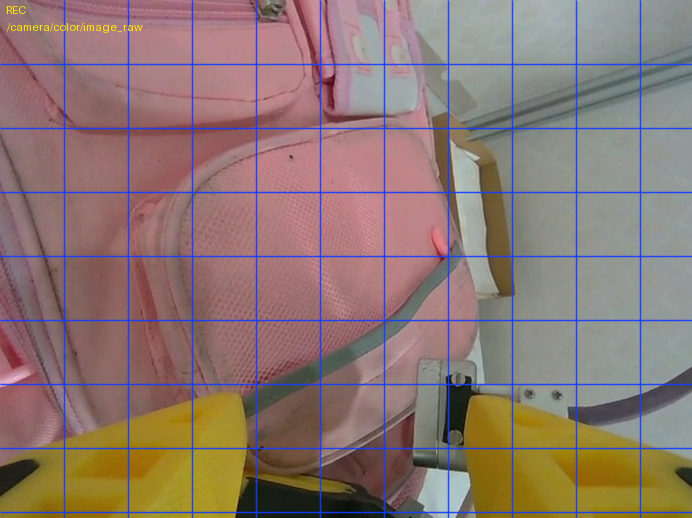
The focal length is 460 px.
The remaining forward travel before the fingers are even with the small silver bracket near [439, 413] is 4.9 cm.
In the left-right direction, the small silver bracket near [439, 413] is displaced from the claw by 2.9 cm to the right.
